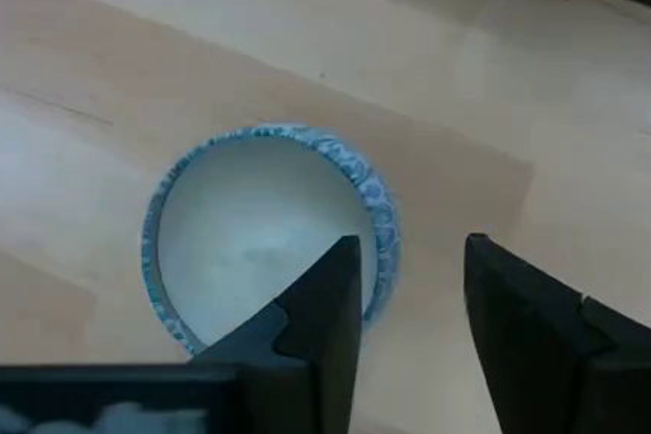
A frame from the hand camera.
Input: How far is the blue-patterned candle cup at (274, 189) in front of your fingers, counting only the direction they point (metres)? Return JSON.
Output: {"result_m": 0.017}
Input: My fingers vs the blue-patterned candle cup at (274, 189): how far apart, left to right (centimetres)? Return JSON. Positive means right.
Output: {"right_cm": -3.6}
